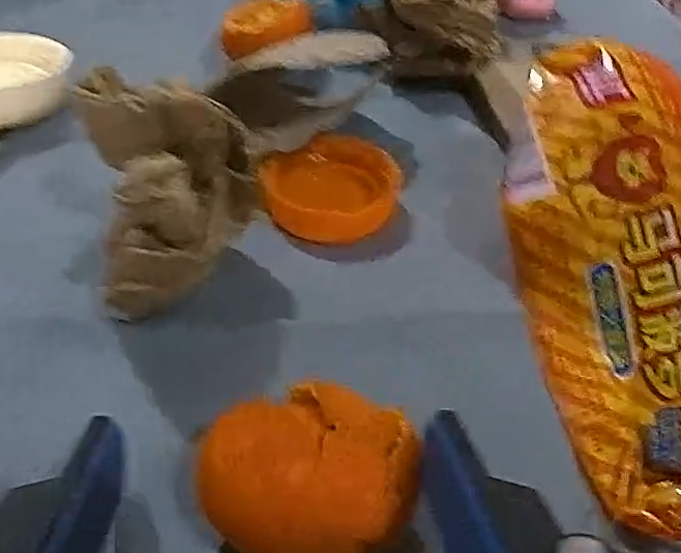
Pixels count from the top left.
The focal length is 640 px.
What depth would a depth sensor at the camera report for the orange peel @ (309, 488)? Measure in centimetres. No need to be exact.
Answer:
11
closest to cam between the spot at pixel (101, 353) and the spot at pixel (524, 274)?
Answer:
spot at pixel (101, 353)
Please determine how far apart the orange peel @ (309, 488) and the spot at pixel (564, 324) are. Measure in centimetres. No need to be exact.
Answer:
9
What depth does the camera see the spot at pixel (542, 71) at? Measure in centimetres. No need to be exact.
Answer:
18
The spot at pixel (559, 477) vs the spot at pixel (234, 262), which is nearer the lens?
Answer:
spot at pixel (559, 477)
distance from camera to the spot at pixel (564, 324)? Measure in centimetres. No need to be exact.
Answer:
17
